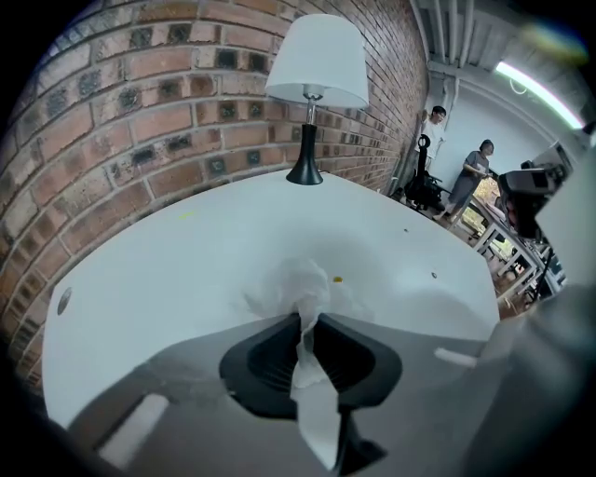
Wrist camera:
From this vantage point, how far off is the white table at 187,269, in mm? 136 mm
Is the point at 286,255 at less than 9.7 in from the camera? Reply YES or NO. YES
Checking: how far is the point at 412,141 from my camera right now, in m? 1.591 m
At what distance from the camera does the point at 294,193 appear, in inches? 11.3 in
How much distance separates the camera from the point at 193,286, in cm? 12.3 cm
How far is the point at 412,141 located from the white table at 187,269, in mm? 2878 mm
